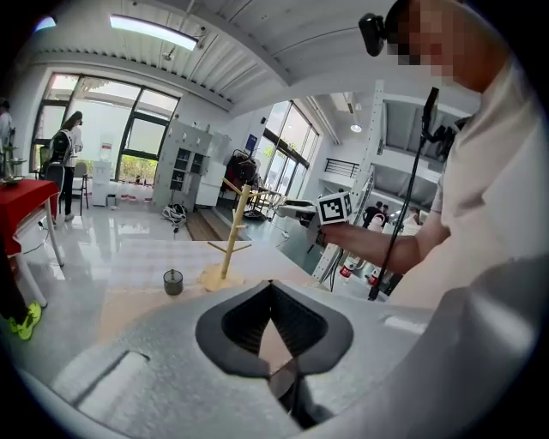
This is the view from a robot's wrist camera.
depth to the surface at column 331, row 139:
6.07 m.
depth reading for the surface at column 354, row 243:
0.30 m.
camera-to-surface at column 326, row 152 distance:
6.18 m.
